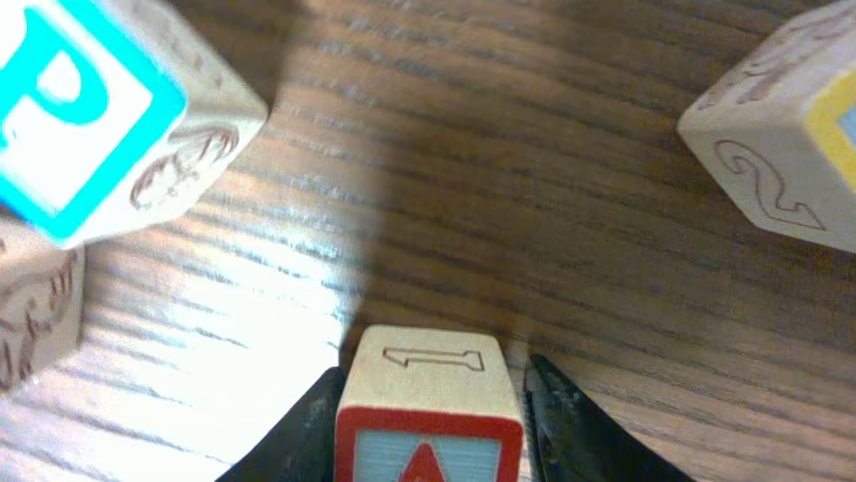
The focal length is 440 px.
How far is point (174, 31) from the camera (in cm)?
7.2
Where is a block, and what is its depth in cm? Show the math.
Position in the image: (430, 423)
Endpoints: (340, 403), (516, 403)
Apparent size = 516 - 340 = 176 px
True size ≈ 2.9 cm
Distance = focal length * true size / apparent size = 440 * 2.9 / 176 = 7.2 cm
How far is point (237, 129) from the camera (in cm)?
7.7
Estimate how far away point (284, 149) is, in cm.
8.8
